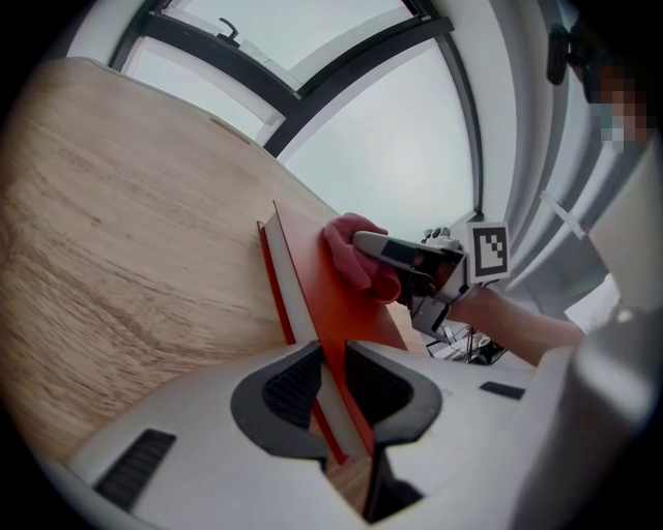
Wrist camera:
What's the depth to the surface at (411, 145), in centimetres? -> 73.1 cm
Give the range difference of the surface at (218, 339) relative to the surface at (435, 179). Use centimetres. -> -85.6 cm
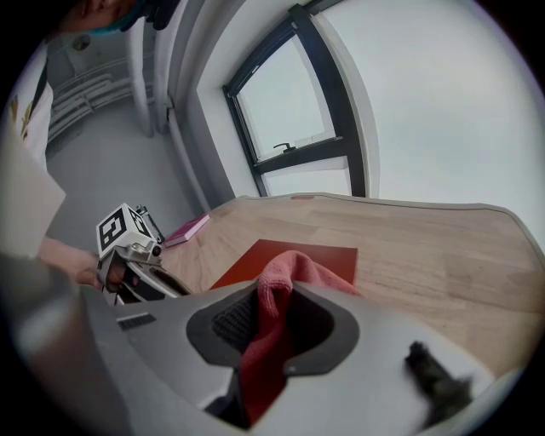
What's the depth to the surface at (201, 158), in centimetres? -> 143.6 cm
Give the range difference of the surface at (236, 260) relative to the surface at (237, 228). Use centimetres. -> -16.4 cm
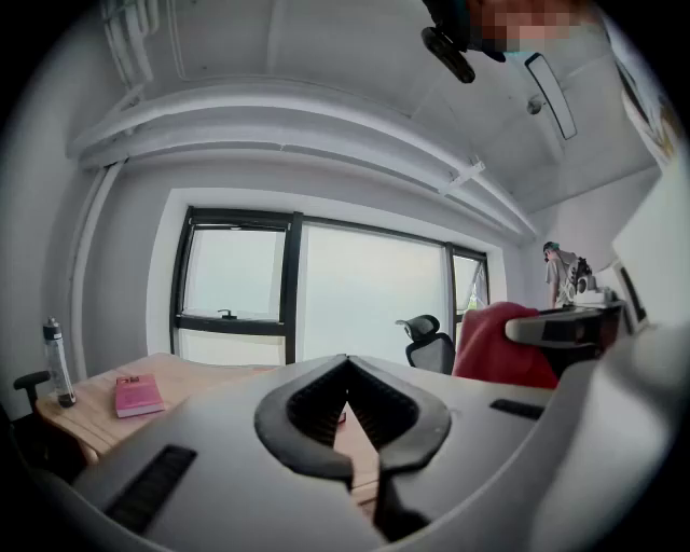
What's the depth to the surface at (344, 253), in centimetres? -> 140.3 cm
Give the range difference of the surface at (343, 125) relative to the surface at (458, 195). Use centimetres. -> -43.1 cm
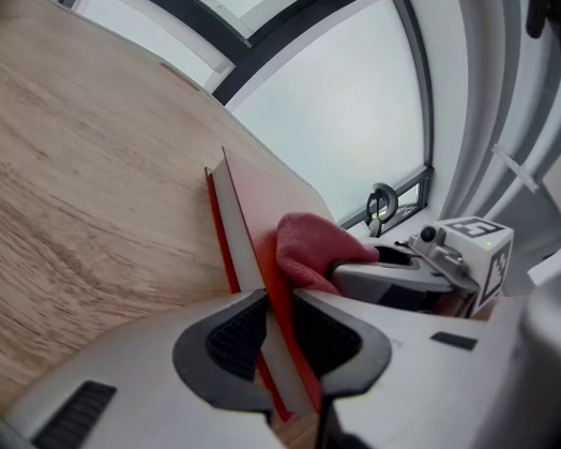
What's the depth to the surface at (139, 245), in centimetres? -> 8.4 cm
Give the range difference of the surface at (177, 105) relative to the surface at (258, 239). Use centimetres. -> 5.5 cm
